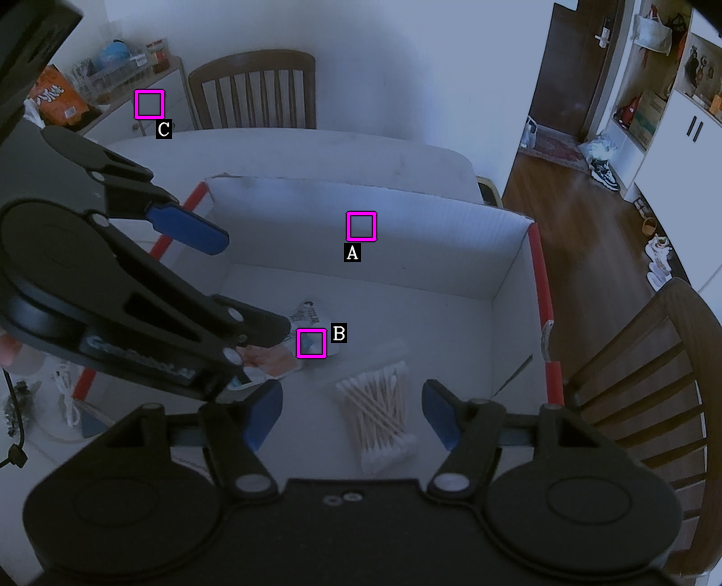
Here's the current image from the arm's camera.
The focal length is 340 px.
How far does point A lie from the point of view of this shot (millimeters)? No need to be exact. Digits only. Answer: 254
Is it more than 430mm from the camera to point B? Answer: nope
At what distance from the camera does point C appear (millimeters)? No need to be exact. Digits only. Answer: 749
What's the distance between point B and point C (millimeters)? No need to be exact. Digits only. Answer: 1047
